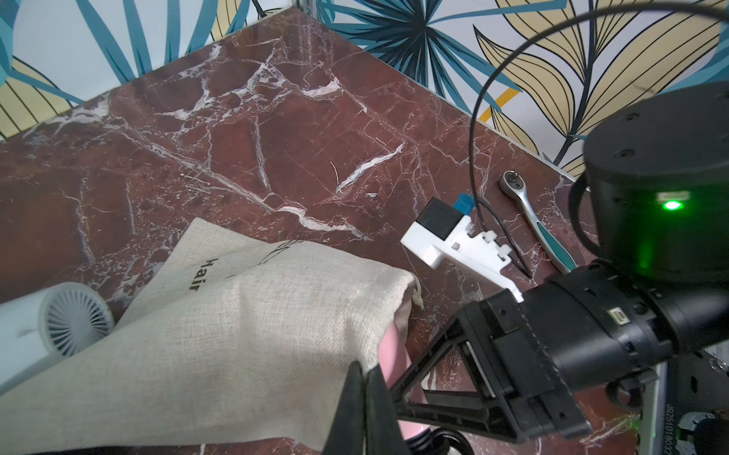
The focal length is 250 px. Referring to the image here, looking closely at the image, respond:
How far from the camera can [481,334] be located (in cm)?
14.8

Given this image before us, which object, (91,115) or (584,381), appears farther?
(91,115)

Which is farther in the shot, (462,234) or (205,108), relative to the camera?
(205,108)

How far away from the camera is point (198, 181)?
30.0 cm

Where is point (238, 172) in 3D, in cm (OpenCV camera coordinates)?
(-15.4, -6.2, 31.3)

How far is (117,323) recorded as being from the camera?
227 millimetres

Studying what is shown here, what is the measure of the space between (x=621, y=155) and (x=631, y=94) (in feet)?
1.156

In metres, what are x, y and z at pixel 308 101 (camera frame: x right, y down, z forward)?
(-0.083, -0.177, 0.384)

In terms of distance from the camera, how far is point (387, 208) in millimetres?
319

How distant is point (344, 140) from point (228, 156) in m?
0.151

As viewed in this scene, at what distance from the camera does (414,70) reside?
50.0 cm

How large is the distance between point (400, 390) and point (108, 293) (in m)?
0.275

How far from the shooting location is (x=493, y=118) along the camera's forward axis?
46.7 cm

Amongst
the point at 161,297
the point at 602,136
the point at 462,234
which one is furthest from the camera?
the point at 161,297

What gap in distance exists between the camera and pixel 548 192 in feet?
1.195

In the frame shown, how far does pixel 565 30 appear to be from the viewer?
335mm

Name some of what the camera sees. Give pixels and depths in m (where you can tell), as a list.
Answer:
- beige drawstring bag (236,334): 0.131 m
- white hair dryer (59,327)
- ratchet wrench (528,209): 0.335 m

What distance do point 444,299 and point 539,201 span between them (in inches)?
8.08
